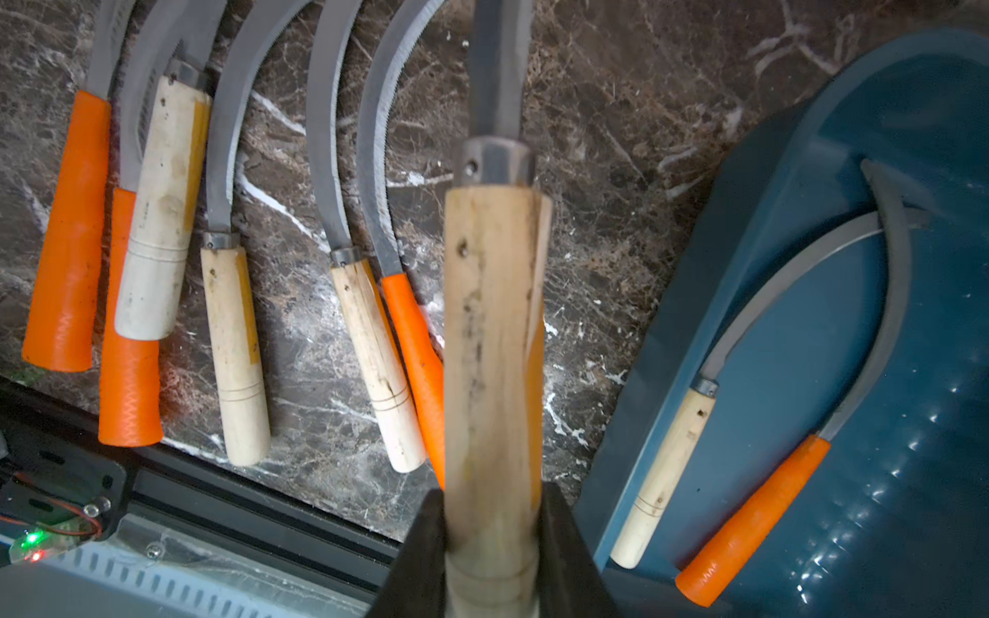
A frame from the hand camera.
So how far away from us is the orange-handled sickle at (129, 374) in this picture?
I'd estimate 20.6 centimetres.
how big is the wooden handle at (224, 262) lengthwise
12.6 centimetres or so.
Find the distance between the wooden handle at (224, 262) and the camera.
19.1 centimetres or so.
